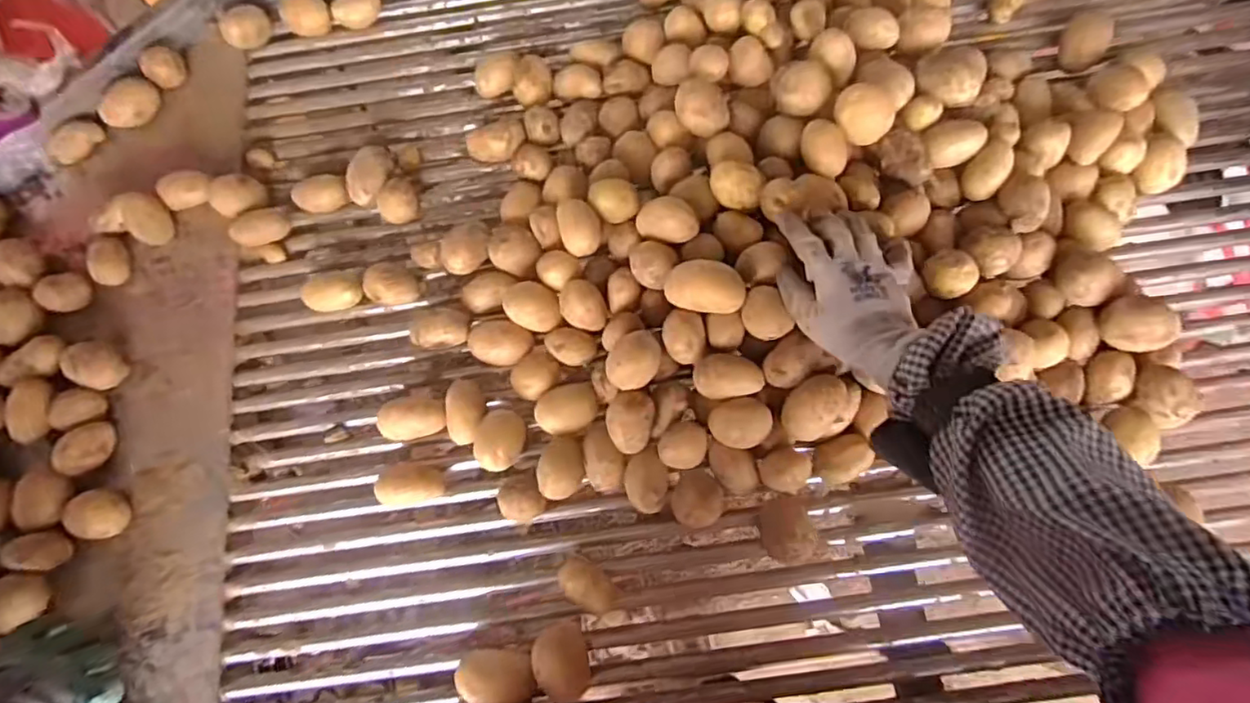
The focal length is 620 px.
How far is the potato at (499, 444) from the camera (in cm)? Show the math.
Edge pixels: (499, 408), (499, 472)
Real size: about 6.4 cm
Size in pixels = 472 - 408 = 64 px
Depth = focal length * real size / size in pixels = 620 * 6.4 / 64 = 62.0 cm
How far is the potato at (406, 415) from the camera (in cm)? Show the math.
Edge pixels: (376, 425), (444, 409)
Real size: about 7.2 cm
Size in pixels = sqrt((444 - 376)^2 + (425 - 409)^2) = 70 px
Depth = focal length * real size / size in pixels = 620 * 7.2 / 70 = 63.8 cm
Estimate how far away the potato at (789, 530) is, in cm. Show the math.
Edge pixels: (789, 495), (789, 564)
Real size: about 6.5 cm
Size in pixels = 564 - 495 = 69 px
Depth = focal length * real size / size in pixels = 620 * 6.5 / 69 = 58.4 cm
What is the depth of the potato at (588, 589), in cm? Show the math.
Edge pixels: (560, 565), (616, 607)
Real size: about 6.6 cm
Size in pixels = sqrt((616 - 560)^2 + (607 - 565)^2) = 70 px
Depth = focal length * real size / size in pixels = 620 * 6.6 / 70 = 58.5 cm
